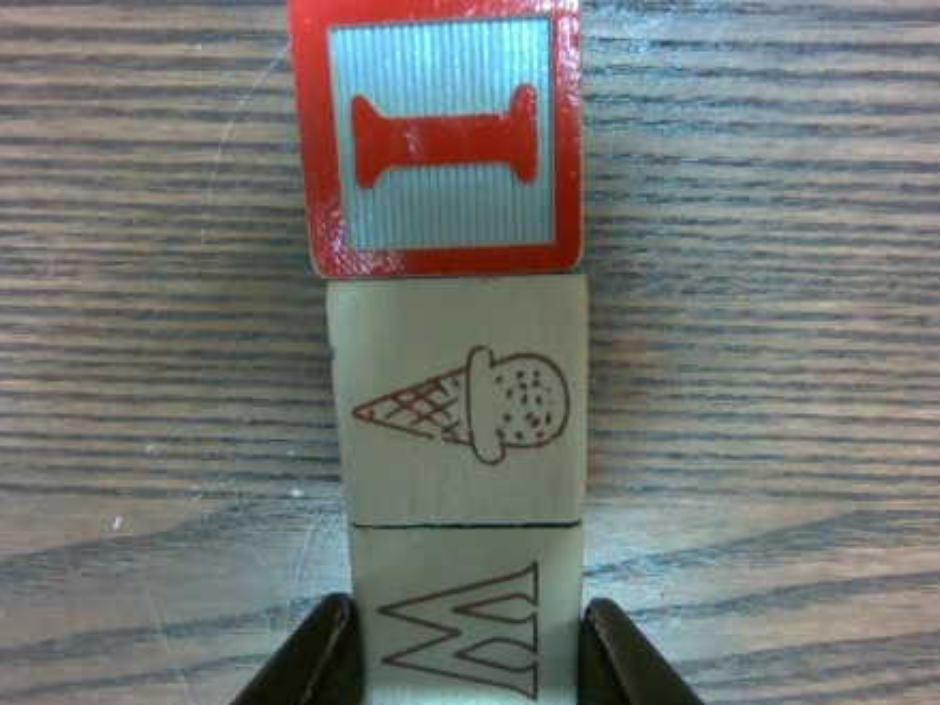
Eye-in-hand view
[request] Shift the hand to face the red-faced block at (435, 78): how much over and up or down?
[reply] left: 0.3 centimetres, up: 7.0 centimetres
[request] Tell me how far into the scene the red-faced block sits, measured from the camera.
[reply] 7.1 centimetres
